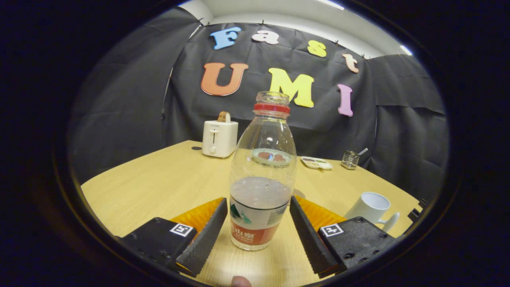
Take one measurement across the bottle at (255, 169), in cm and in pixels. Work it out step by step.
True size ≈ 6.0 cm
Opposite edges: (231, 166), (295, 176)
Apparent size = sqrt((295 - 231)^2 + (176 - 166)^2) = 65 px
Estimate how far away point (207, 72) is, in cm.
72.5
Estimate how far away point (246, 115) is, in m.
0.81
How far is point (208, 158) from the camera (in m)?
0.54
